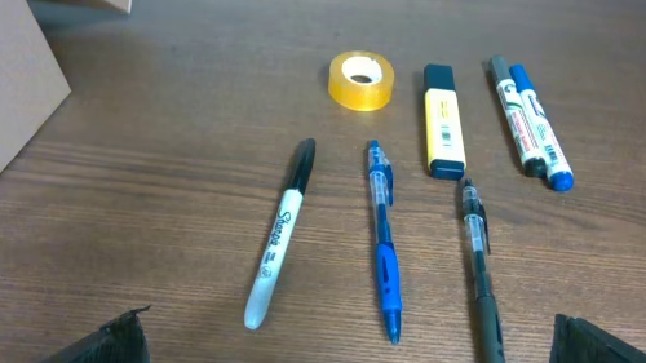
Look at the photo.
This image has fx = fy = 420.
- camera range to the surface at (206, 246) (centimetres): 24.9
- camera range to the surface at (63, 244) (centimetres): 24.7
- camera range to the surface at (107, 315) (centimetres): 22.0
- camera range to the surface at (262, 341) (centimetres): 21.4
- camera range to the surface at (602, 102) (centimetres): 35.9
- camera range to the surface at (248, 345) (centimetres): 21.3
